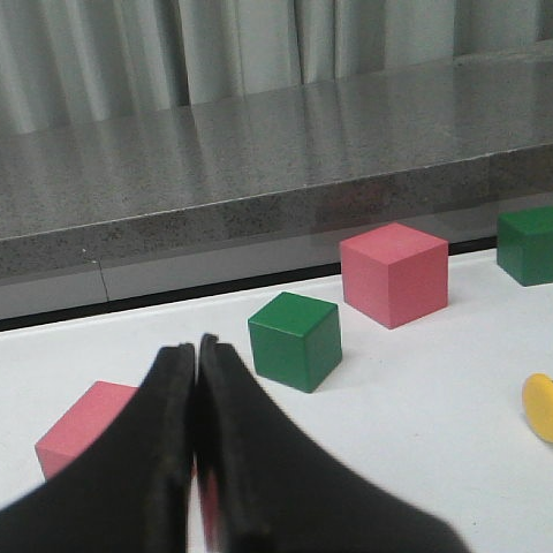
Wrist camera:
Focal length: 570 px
Input: How much do the fingers need to go left or right to get in line with the pink cube near x=393, y=264? Reply in plain English.
Output: That's 15.7 cm right.
Input: Question for the scene: gripper goes 18 cm ahead in its facing direction — is the pink cube near x=393, y=264 still beyond it?
Output: yes
